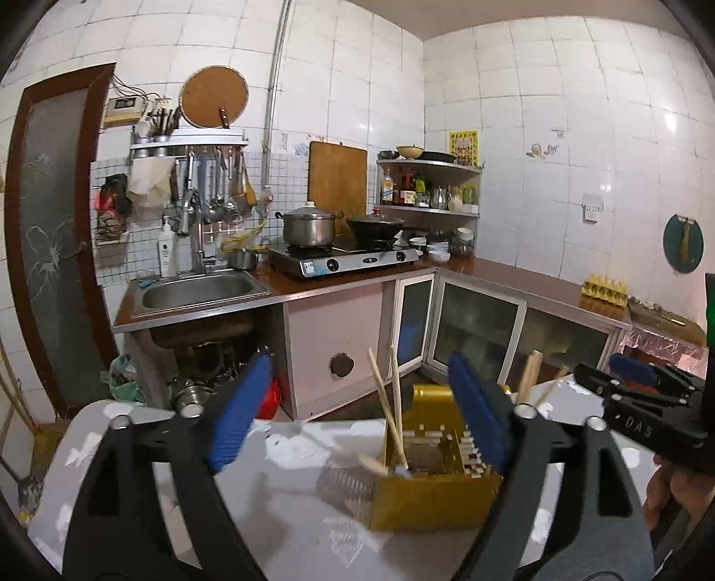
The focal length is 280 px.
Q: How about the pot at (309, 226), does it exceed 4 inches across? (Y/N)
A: Y
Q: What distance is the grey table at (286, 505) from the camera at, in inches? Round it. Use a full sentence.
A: The grey table at (286, 505) lies at roughly 9 inches from the camera.
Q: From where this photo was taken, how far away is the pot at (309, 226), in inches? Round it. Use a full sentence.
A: In this image, the depth of the pot at (309, 226) is roughly 46 inches.
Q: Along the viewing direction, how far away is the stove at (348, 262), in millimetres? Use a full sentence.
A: The stove at (348, 262) is at a depth of 1195 millimetres.
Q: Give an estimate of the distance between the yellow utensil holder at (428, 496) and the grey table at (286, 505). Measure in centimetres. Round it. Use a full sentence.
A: Taking depth into account, the yellow utensil holder at (428, 496) and the grey table at (286, 505) are 17 centimetres apart.
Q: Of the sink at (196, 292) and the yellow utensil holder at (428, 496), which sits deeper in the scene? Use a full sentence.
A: Given the sink at (196, 292) and the yellow utensil holder at (428, 496), the farther one from the lens is the sink.
